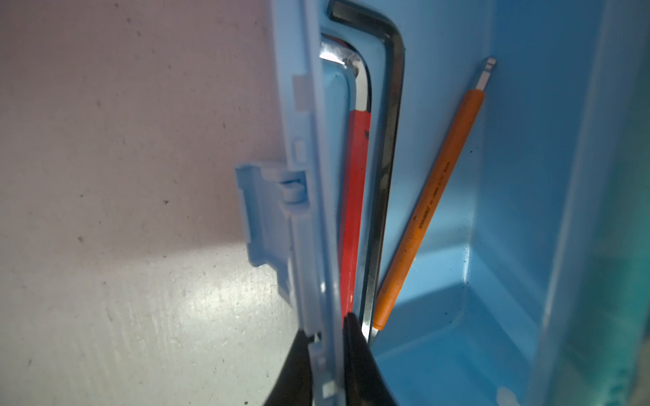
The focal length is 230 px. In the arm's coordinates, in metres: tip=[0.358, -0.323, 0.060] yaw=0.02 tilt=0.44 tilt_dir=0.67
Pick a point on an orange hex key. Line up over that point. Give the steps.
Orange hex key: pixel (470, 106)
Going straight down, the gripper lands at: (297, 275)
Error right in the image ≈ 0.109 m
Error up in the image ≈ 0.093 m
Image right, in the arm's axes = (cos(yaw), sin(yaw)) = (cos(0.02), sin(0.02)) = (1.000, 0.020)
Image up, in the arm's axes = (-sin(yaw), cos(yaw)) = (-0.020, 1.000)
Move = error right * image right + error up * image up = 0.109 * (1.000, 0.020) + 0.093 * (-0.020, 1.000) = (0.107, 0.095) m
Target = tip + move = (0.358, -0.323) + (0.107, 0.095) = (0.465, -0.228) m
Length of the move = sqrt(0.107^2 + 0.095^2) = 0.143 m
Lined up to begin with (within 0.02 m)? 0.143 >= 0.02, so no
